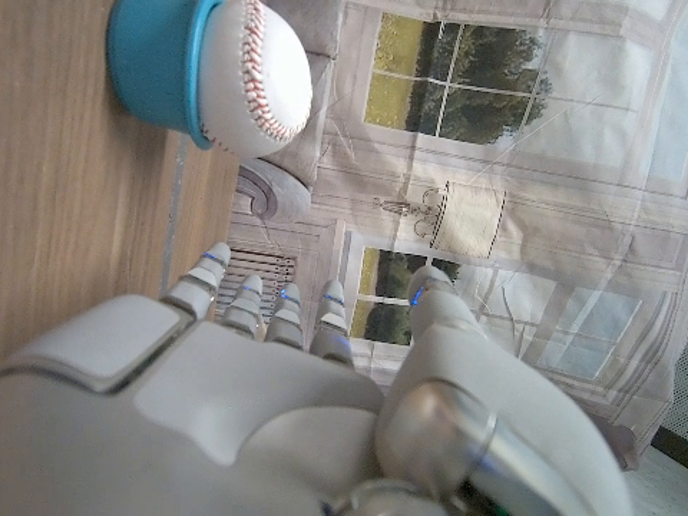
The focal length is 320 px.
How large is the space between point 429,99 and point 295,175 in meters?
0.25

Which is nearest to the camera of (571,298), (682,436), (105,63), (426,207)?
(105,63)

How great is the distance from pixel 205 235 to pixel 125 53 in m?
0.25

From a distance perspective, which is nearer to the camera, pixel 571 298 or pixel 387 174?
pixel 387 174

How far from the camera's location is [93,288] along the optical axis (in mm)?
162

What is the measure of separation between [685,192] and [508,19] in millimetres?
408

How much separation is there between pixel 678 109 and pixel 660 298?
0.29 m

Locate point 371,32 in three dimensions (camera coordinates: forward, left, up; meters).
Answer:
(0.526, -0.041, 0.331)

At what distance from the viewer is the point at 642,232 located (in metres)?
0.61

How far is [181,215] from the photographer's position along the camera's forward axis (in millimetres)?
281

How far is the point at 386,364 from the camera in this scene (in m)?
0.64

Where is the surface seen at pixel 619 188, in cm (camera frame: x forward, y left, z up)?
(58.3, -44.5, 10.3)

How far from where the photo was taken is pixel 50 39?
0.361ft

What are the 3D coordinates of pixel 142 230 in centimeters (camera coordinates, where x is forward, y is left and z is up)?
(20.9, 14.2, 1.8)

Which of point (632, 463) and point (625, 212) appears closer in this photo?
point (625, 212)

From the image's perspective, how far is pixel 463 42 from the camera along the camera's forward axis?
0.54 metres

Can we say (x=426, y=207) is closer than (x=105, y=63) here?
No

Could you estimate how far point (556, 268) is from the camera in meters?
0.63

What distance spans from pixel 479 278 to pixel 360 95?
1.228 ft

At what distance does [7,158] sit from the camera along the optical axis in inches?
3.90

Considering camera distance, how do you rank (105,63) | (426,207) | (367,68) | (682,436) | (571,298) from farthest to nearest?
(682,436), (571,298), (426,207), (367,68), (105,63)

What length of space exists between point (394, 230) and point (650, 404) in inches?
24.01

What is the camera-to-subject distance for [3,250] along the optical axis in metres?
0.10
